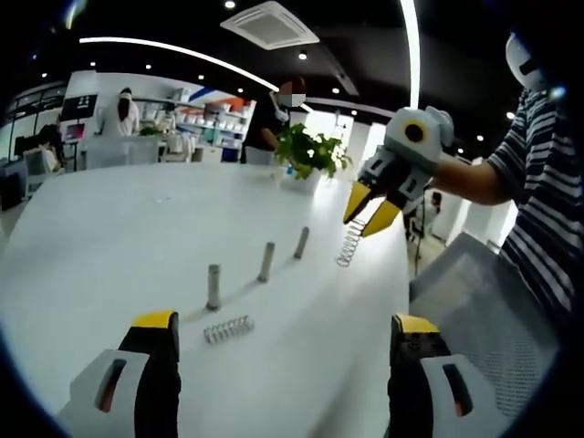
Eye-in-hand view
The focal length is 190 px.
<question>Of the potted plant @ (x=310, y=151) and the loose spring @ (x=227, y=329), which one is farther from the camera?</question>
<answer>It would be the potted plant.</answer>
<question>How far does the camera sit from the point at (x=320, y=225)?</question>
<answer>The depth is 53.3 cm.</answer>
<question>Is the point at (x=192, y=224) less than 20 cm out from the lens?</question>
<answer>No.</answer>
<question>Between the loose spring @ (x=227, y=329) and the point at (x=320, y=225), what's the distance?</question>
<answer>About 40.8 cm.</answer>
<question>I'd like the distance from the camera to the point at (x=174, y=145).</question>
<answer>That's 212.0 cm.</answer>
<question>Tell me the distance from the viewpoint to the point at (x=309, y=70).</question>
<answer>About 319.2 cm from the camera.</answer>
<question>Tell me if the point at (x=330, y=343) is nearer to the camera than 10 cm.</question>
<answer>No.</answer>
